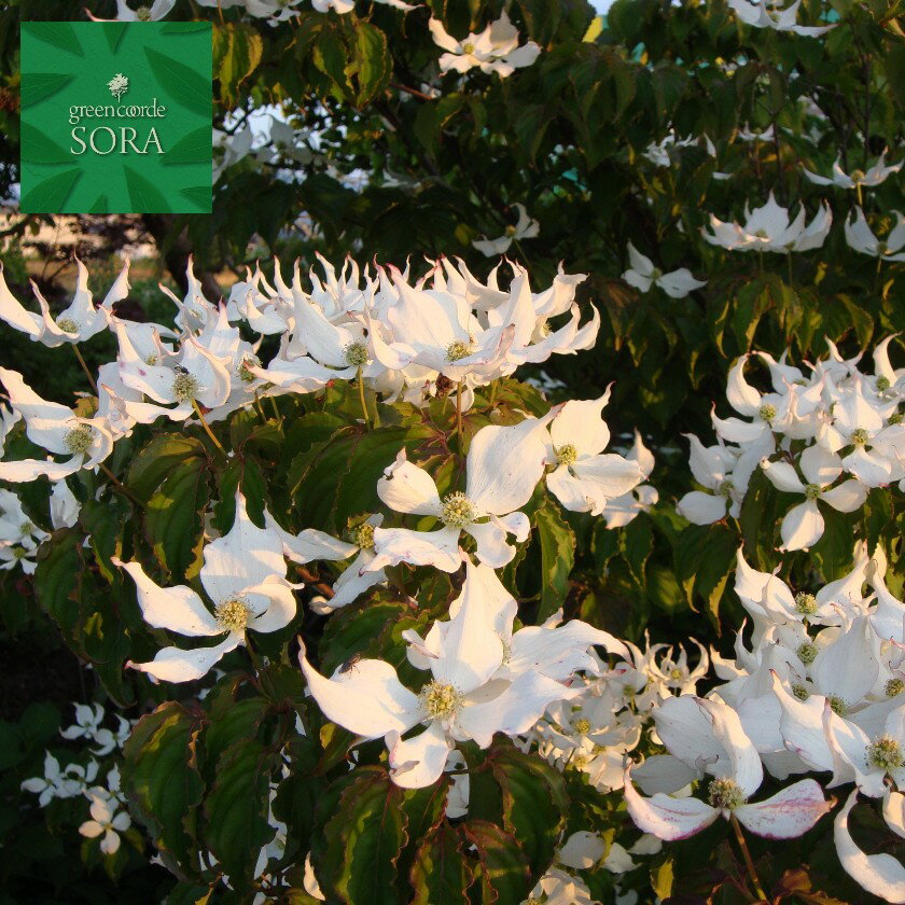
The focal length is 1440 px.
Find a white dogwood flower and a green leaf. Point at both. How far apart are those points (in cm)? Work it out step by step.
White dogwood flower: pixel (728, 782), depth ≈ 50.2 cm
Green leaf: pixel (166, 779), depth ≈ 54.6 cm
Difference across the image ≈ 20.4 cm
Depth difference = 54.6 - 50.2 = 4.4 cm
Total distance = √(difference across the image² + depth difference²) = √(20.4² + 4.4²) = 20.9 cm
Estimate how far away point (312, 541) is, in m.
0.569
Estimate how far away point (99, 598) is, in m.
0.621
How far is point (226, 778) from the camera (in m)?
0.537
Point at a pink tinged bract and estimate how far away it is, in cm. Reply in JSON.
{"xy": [785, 811], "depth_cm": 48.6}
